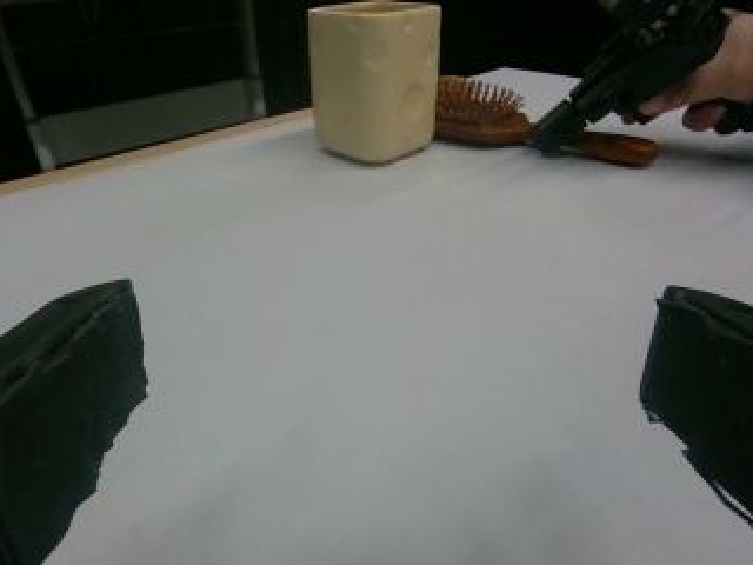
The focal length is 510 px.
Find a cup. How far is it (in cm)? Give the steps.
Position in the image: (375, 78)
Endpoints: (311, 82), (436, 82)
Size in pixels = 436 - 311 = 125 px
Actual size ~ 10.0 cm
Depth = focal length * actual size / size in pixels = 510 * 10.0 / 125 = 40.8 cm
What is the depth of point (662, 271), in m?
0.270
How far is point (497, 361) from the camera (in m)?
0.217
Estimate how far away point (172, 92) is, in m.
1.699
